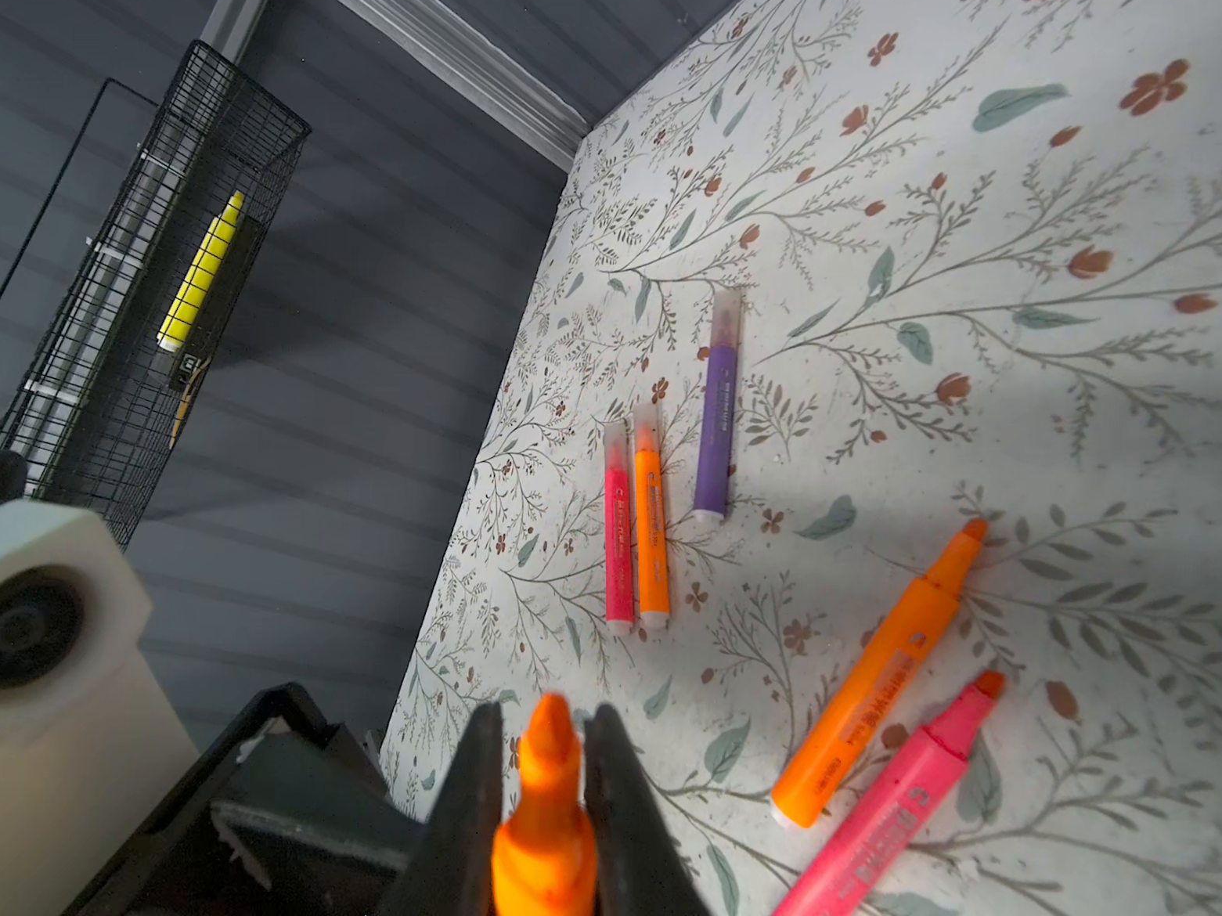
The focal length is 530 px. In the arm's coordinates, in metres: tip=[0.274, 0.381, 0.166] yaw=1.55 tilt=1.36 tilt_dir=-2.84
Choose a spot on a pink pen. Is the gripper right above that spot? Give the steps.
Pink pen: at (928, 767)
Spot straight below the gripper: (961, 823)
Gap right in the picture ≈ 0.003 m
Gap up in the picture ≈ 0.012 m
Picture right, in the arm's axes = (cos(yaw), sin(yaw)) = (cos(1.55), sin(1.55)) = (0.021, 1.000)
Picture up, in the arm's axes = (-sin(yaw), cos(yaw)) = (-1.000, 0.021)
Move = gap right * picture right + gap up * picture up = 0.003 * (0.021, 1.000) + 0.012 * (-1.000, 0.021) = (-0.012, 0.003) m
Goal = tip + move = (0.274, 0.381) + (-0.012, 0.003) = (0.262, 0.384) m
Length of the move = sqrt((-0.012)^2 + 0.003^2) = 0.012 m
Lined up (within 0.02 m)? 0.012 < 0.02, so yes
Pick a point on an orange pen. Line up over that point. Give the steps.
Orange pen: at (917, 624)
Spot straight below the gripper: (961, 823)
Gap right in the picture ≈ 0.016 m (as if seen from straight overhead; perspective puts the point's pixel left of the landing spot)
Gap up in the picture ≈ 0.048 m
Picture right, in the arm's axes = (cos(yaw), sin(yaw)) = (cos(1.55), sin(1.55)) = (0.021, 1.000)
Picture up, in the arm's axes = (-sin(yaw), cos(yaw)) = (-1.000, 0.021)
Move = gap right * picture right + gap up * picture up = 0.016 * (0.021, 1.000) + 0.048 * (-1.000, 0.021) = (-0.048, 0.017) m
Goal = tip + move = (0.274, 0.381) + (-0.048, 0.017) = (0.226, 0.398) m
Length of the move = sqrt((-0.048)^2 + 0.017^2) = 0.051 m
Already lined up (within 0.02 m)? 0.051 >= 0.02, so no
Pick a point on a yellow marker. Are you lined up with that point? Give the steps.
Yellow marker: at (223, 229)
Spot straight below the gripper: (961, 823)
Gap right in the picture ≈ -0.220 m
Gap up in the picture ≈ 0.342 m
Picture right, in the arm's axes = (cos(yaw), sin(yaw)) = (cos(1.55), sin(1.55)) = (0.021, 1.000)
Picture up, in the arm's axes = (-sin(yaw), cos(yaw)) = (-1.000, 0.021)
Move = gap right * picture right + gap up * picture up = -0.220 * (0.021, 1.000) + 0.342 * (-1.000, 0.021) = (-0.347, -0.213) m
Goal = tip + move = (0.274, 0.381) + (-0.347, -0.213) = (-0.073, 0.168) m
Length of the move = sqrt((-0.347)^2 + (-0.213)^2) = 0.407 m
Lined up (within 0.02 m)? 0.407 >= 0.02, so no
